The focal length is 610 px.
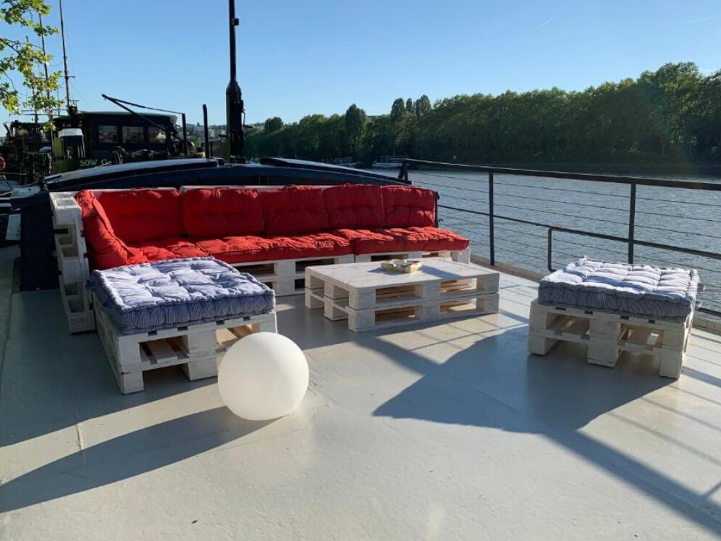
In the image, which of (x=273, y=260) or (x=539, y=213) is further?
(x=539, y=213)

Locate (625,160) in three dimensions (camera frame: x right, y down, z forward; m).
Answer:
(22.71, -9.45, 51.65)

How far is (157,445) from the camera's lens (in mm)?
2524

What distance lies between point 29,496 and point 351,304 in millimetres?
2263

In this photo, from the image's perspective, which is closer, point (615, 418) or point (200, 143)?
point (615, 418)

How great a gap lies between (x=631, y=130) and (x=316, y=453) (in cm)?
6045

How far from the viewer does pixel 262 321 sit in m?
3.31

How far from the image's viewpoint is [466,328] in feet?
13.5

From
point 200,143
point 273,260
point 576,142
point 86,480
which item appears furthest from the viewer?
point 576,142

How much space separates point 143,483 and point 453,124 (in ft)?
225

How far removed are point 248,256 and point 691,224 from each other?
23319 millimetres

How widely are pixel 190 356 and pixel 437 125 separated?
230 ft

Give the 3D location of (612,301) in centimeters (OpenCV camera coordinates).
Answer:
(135, 17, 323)

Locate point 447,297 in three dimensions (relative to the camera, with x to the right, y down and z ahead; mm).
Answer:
(614, 193, 4297)

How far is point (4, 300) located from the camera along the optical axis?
5173 mm

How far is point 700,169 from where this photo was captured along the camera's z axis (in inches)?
1812

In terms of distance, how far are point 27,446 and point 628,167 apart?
53.6 metres

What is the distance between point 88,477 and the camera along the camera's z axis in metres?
2.29

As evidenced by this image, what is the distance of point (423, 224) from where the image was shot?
6.08 m

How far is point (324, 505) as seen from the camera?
206cm

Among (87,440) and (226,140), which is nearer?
(87,440)

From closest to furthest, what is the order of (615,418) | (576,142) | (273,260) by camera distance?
(615,418) → (273,260) → (576,142)

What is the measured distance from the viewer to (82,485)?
222cm
